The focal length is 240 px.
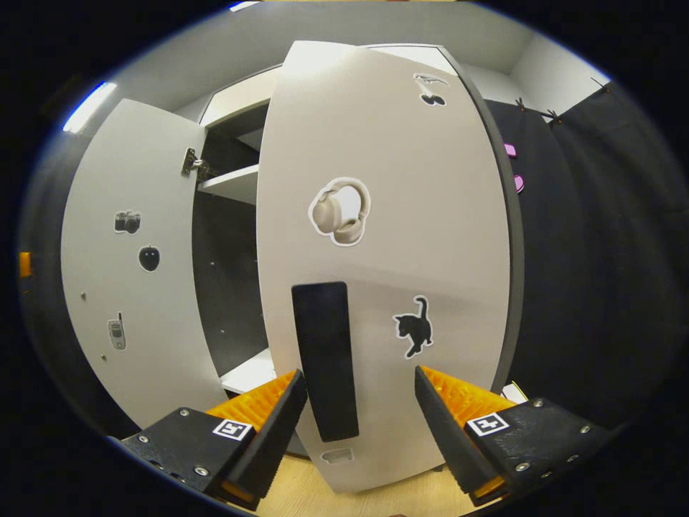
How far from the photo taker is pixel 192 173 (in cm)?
34.8

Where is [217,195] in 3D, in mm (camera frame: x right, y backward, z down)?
(-283, -438, -159)

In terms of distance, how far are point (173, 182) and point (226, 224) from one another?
0.615ft

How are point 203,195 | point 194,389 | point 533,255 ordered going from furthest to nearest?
1. point 533,255
2. point 203,195
3. point 194,389

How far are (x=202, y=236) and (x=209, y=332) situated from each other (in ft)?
0.730

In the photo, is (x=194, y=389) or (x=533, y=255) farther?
(x=533, y=255)

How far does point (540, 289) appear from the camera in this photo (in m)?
0.509

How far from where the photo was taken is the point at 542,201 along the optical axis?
498 mm

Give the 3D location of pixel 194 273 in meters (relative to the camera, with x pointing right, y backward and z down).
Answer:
(-0.290, -0.374, 0.032)

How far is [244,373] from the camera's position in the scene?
440mm

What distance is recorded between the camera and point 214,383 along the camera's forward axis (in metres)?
0.359

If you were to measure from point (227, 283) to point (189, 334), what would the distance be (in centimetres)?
17.3

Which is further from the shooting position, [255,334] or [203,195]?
[255,334]

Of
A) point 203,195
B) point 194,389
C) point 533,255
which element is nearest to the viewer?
point 194,389

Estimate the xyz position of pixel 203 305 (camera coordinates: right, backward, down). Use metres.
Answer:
(-0.284, -0.388, 0.104)

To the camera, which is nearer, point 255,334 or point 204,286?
point 204,286

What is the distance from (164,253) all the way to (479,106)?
51.4 centimetres

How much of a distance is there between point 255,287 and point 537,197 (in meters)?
0.906

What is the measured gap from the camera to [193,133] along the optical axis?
32.3 cm

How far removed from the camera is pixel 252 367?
476 mm

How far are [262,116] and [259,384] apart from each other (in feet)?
2.107

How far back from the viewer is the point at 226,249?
47.6 centimetres

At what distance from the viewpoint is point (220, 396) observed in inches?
14.15
